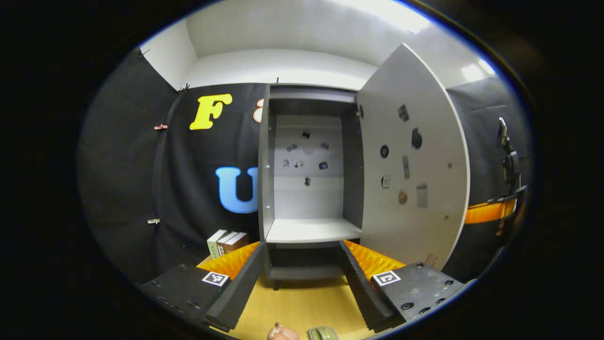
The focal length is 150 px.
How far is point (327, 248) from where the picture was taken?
It's about 64.9 centimeters away.
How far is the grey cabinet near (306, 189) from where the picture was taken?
It's about 75.2 centimeters away.
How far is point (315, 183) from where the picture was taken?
It's about 75.8 centimeters away.
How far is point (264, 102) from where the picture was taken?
It's about 48.5 centimeters away.
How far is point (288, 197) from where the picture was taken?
It's about 74.4 centimeters away.
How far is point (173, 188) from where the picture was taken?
It's about 69.6 centimeters away.
